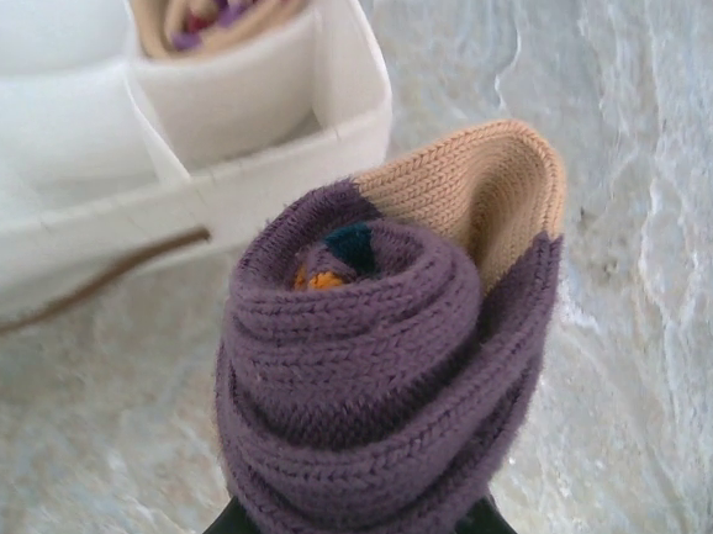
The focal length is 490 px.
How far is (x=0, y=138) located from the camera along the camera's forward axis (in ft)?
0.645

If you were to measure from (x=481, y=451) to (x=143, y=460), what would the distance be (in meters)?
0.211

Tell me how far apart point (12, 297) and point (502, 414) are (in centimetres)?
21.2

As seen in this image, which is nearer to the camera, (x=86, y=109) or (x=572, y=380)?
(x=86, y=109)

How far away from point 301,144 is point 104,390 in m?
0.161

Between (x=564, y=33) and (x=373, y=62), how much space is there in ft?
0.731

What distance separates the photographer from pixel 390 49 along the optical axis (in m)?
0.312

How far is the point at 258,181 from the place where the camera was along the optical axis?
0.177 metres

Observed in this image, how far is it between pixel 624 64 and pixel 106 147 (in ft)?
1.058

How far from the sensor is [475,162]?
3.24 inches

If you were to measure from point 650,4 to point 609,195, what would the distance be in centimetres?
16.1

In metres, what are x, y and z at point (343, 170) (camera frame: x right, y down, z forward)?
(-0.005, -0.037, 0.188)

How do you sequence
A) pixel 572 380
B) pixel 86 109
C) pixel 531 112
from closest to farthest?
1. pixel 86 109
2. pixel 572 380
3. pixel 531 112

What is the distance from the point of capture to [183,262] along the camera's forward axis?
0.257m

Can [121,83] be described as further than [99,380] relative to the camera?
No

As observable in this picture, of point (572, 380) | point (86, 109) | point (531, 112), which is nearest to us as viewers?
point (86, 109)

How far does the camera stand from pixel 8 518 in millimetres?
213

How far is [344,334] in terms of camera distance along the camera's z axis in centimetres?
6.2

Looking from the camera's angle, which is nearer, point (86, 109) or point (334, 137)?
point (334, 137)

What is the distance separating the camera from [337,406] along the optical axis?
0.060 metres

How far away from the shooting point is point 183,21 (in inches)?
7.74

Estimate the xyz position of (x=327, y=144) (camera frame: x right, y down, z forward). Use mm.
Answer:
(-10, -43, 171)

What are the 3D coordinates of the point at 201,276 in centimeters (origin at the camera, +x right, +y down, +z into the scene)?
(-8.2, 0.5, 25.5)
